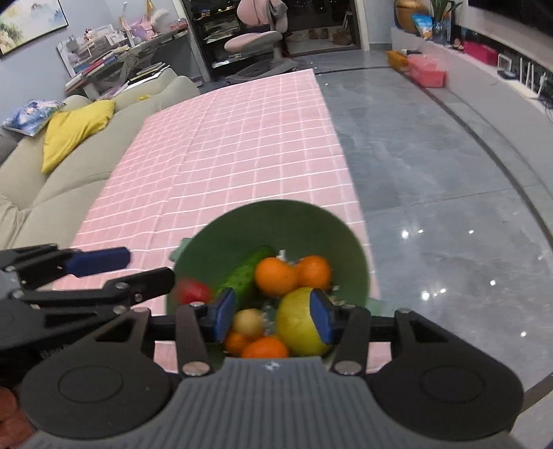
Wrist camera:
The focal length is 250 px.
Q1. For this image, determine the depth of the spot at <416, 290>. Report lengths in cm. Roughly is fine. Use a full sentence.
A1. The spot at <416, 290> is at a depth of 63 cm.

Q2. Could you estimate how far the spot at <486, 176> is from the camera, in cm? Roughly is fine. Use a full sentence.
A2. The estimated depth of the spot at <486, 176> from the camera is 79 cm.

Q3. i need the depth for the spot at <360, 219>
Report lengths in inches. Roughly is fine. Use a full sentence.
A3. In camera coordinates, the spot at <360, 219> has a depth of 13 in.

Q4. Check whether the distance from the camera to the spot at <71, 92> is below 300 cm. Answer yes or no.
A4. yes

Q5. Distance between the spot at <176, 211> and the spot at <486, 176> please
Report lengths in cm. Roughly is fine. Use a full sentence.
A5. The vector from the spot at <176, 211> to the spot at <486, 176> has a length of 114 cm.

